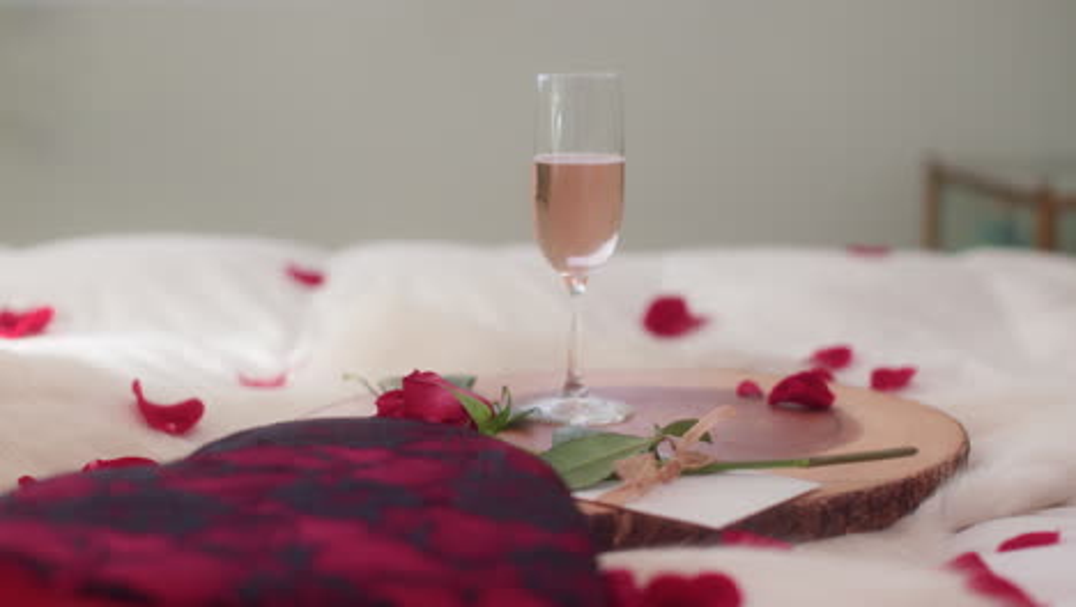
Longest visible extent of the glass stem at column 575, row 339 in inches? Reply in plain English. It measures roughly 3.1 inches.
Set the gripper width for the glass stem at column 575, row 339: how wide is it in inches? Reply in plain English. Roughly 0.3 inches.
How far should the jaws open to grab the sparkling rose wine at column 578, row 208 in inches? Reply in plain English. Best guess: 2.2 inches.
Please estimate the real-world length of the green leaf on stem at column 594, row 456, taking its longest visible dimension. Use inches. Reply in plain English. It's 2.4 inches long.
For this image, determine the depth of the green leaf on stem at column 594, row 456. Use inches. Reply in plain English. Roughly 39.9 inches from the viewpoint.
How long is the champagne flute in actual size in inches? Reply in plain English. About 8.9 inches.
